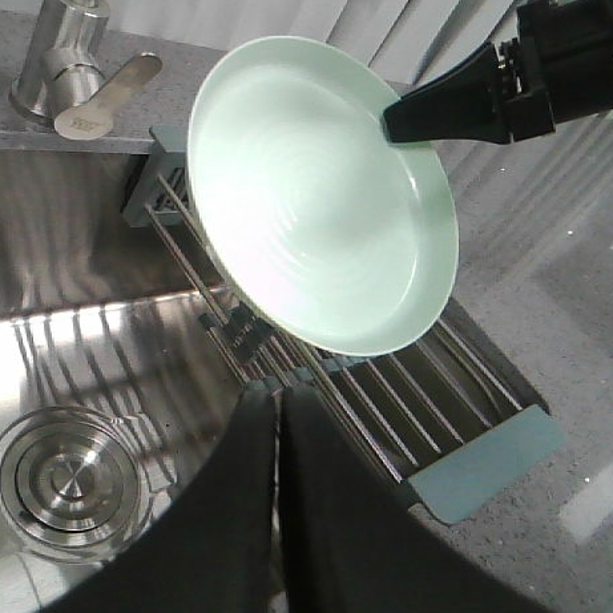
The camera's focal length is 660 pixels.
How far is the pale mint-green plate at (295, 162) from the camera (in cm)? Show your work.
True span ~ 17.8 cm
Opposite edges: (226, 57), (412, 340)
Span in pixels = sqrt((412 - 226)**2 + (340 - 57)**2) = 339 px
Depth = focal length * true span / span in pixels = 660 * 17.8 / 339 = 34.7 cm
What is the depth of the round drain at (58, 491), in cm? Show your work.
True span ~ 10.6 cm
Opposite edges: (10, 522), (127, 448)
Span in pixels = sqrt((127 - 10)**2 + (522 - 448)**2) = 138 px
Depth = focal length * true span / span in pixels = 660 * 10.6 / 138 = 50.7 cm
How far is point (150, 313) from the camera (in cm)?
64.6
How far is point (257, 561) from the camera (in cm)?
6.7
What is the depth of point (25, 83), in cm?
47.4
